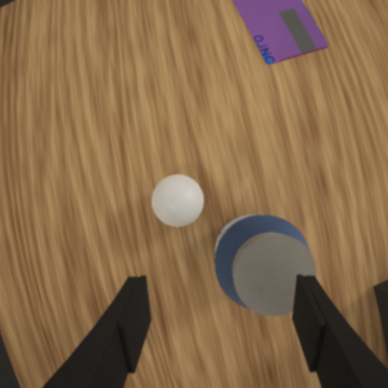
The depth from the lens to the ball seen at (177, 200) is eighteen centimetres.
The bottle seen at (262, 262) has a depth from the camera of eleven centimetres.
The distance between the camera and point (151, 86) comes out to twenty-two centimetres.
